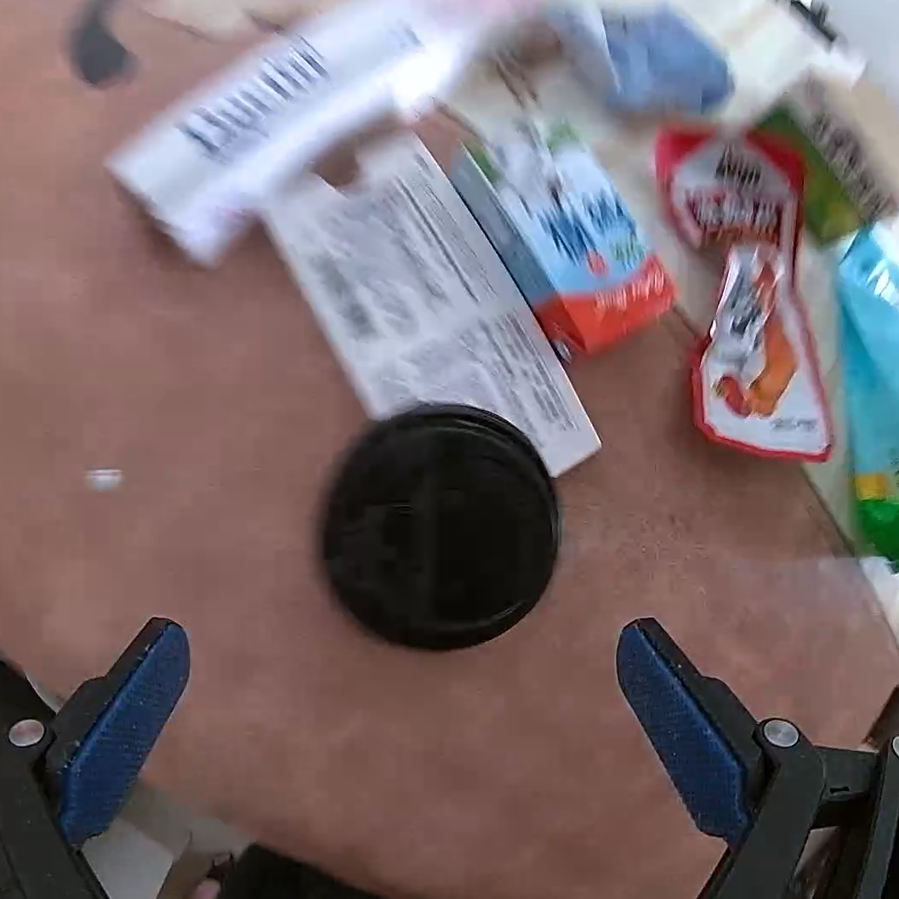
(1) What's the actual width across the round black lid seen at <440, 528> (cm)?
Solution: Approx. 9.0 centimeters
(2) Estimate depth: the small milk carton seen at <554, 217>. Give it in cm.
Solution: Approx. 18.3 centimeters
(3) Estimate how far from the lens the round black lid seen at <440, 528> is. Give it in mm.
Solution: Approx. 192 millimeters
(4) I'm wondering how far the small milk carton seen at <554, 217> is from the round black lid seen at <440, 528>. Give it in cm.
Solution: Approx. 13.0 centimeters
